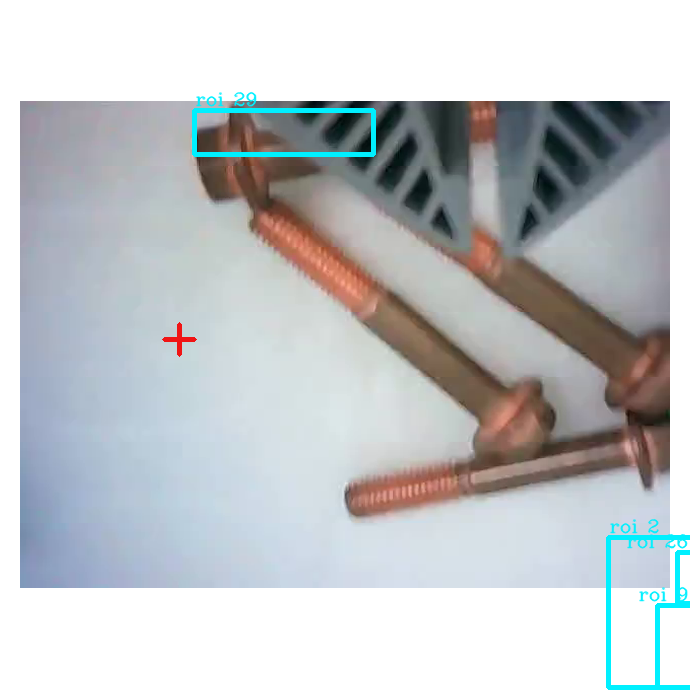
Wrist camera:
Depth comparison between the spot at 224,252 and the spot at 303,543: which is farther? the spot at 224,252
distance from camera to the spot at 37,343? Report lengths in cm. 20.4 centimetres
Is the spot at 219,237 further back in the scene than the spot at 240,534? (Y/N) Y
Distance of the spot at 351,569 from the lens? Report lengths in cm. 17.8 centimetres
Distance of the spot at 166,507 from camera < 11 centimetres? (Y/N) N
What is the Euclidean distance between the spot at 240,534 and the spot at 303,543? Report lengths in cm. 2.5 centimetres
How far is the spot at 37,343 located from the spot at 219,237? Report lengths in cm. 9.5 centimetres
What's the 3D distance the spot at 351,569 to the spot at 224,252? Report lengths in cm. 15.4 centimetres
